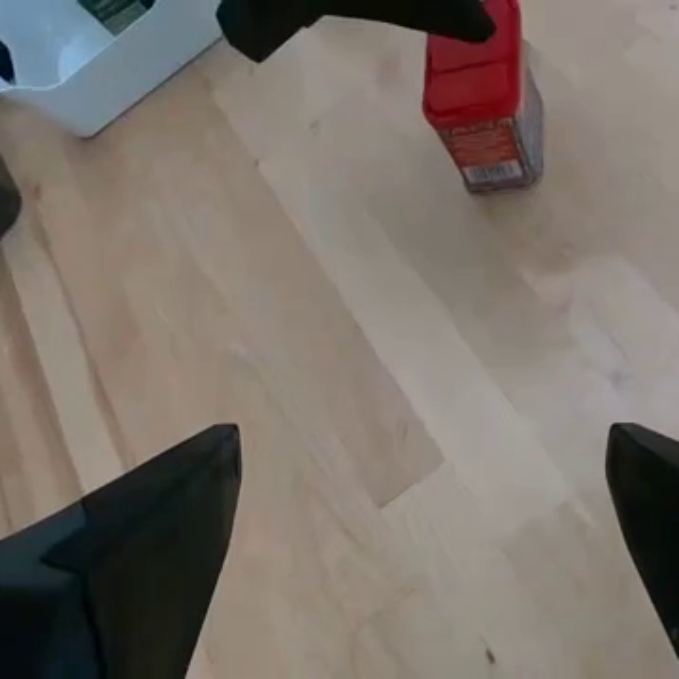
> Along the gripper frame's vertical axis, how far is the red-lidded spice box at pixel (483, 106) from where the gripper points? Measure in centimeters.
Go 5.9 cm up.
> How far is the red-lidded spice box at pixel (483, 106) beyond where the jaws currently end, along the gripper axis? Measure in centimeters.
I'd say 21.1 cm.
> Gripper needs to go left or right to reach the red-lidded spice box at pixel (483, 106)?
That's right.
